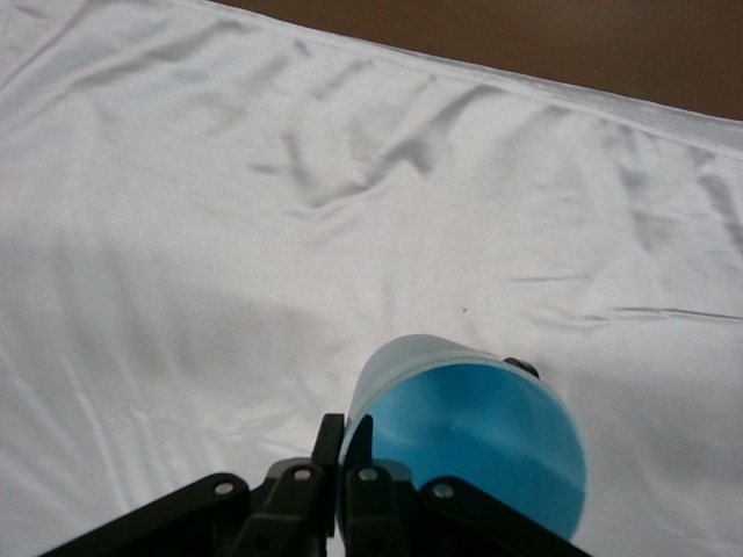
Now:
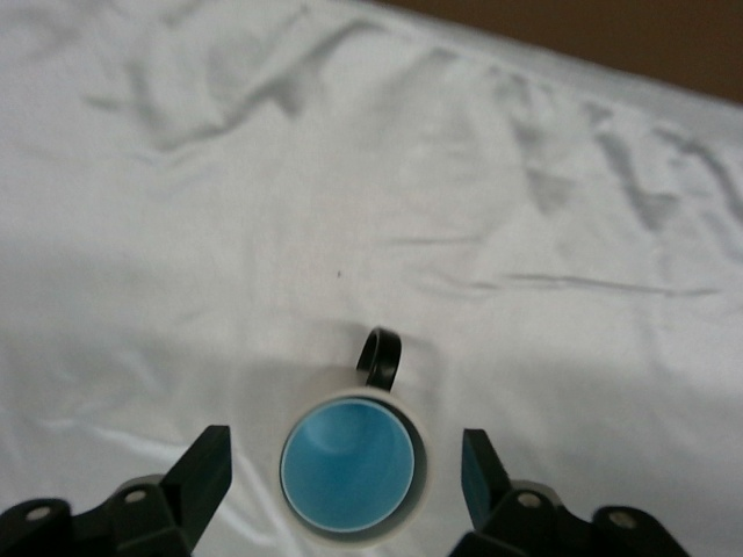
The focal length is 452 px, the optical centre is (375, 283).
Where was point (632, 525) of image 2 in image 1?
on the gripper
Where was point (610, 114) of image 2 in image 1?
[713, 156]
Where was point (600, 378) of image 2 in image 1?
[701, 401]
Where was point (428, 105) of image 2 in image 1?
[543, 157]
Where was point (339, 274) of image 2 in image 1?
[464, 310]
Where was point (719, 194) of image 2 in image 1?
out of view
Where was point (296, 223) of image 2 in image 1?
[427, 266]
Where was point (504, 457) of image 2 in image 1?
[611, 471]
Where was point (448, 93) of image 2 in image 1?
[560, 145]
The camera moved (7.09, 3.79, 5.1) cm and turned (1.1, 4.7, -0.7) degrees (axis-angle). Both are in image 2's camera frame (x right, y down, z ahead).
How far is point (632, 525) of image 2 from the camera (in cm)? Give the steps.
Match in image 1: it moves with the camera, so can't triangulate
Depth by eye ≈ 9.6 cm
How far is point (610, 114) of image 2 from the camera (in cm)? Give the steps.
Match in image 1: (713, 156)
Lens distortion: small
Without the rotation = (713, 156) rotated by (-1.1, -4.7, 0.7) degrees = (658, 176)
Parallax in y = 176 − 114 = 62 px
Pixels from centre = 176 − 283 = -107 px
Depth = (focal length × move down − pixels from centre × move ahead) ÷ parallax = (452 × 3.79 − (-107) × 5.1) ÷ 62 = (1713.08 − (-545.7)) ÷ 62 = 2258.78 ÷ 62 = 36.4 cm
